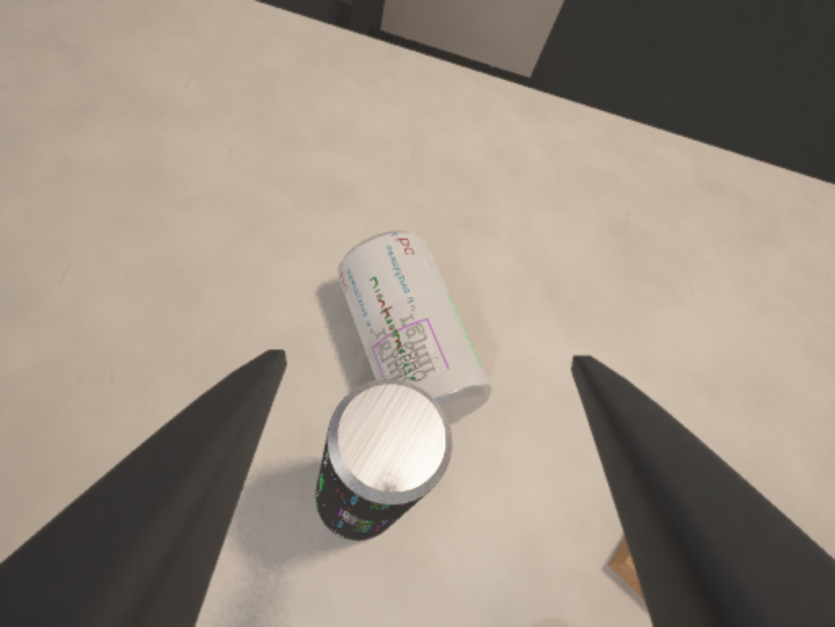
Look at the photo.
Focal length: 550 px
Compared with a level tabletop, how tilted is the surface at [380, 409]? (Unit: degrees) 0°
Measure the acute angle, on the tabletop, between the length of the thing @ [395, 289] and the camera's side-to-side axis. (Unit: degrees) 68°
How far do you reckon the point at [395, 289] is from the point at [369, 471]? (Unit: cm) 14.6 cm
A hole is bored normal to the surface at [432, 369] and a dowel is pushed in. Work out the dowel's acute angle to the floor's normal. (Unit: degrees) 15°
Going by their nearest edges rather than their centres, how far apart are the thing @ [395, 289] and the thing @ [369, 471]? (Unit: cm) 1.3 cm
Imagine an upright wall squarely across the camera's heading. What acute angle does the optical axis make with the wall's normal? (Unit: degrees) 59°
